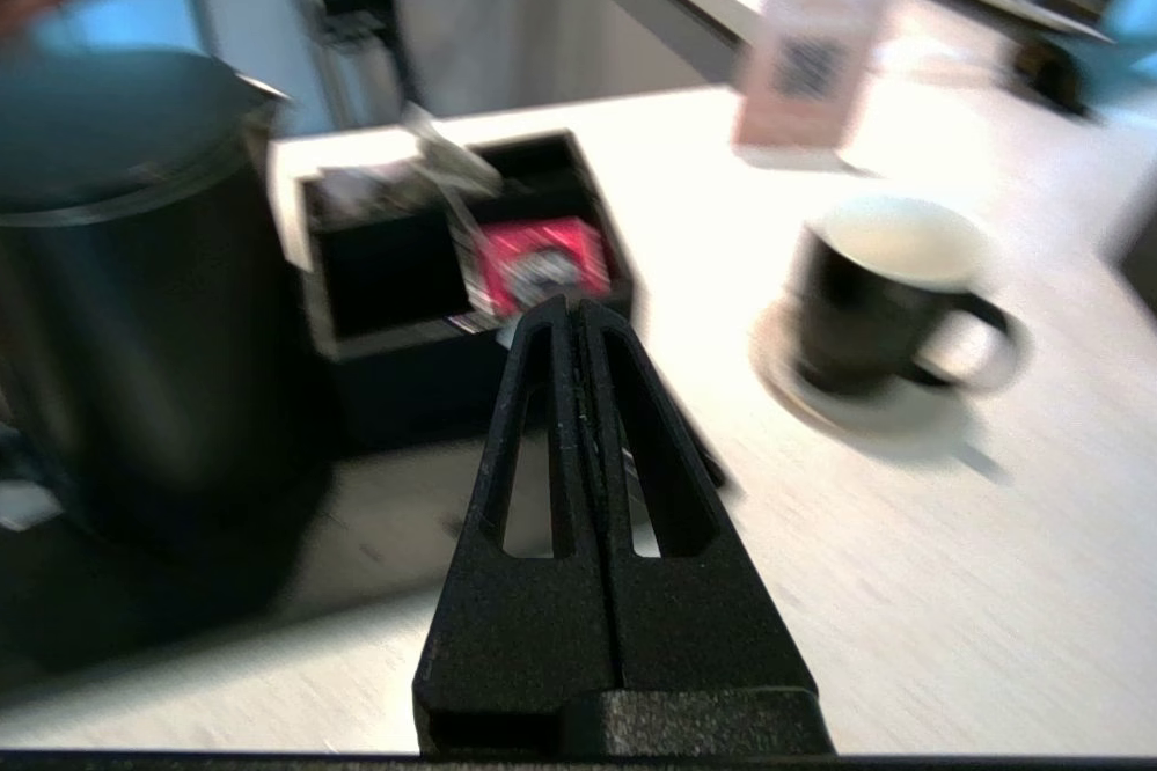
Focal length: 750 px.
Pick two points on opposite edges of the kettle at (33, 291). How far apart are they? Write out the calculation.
True size ≈ 18.9 cm
Opposite edges: (2, 70), (65, 511)
Size in pixels = sqrt((65 - 2)^2 + (511 - 70)^2) = 445 px
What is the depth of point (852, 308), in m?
0.386
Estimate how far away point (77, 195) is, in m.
0.239
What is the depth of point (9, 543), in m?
0.352
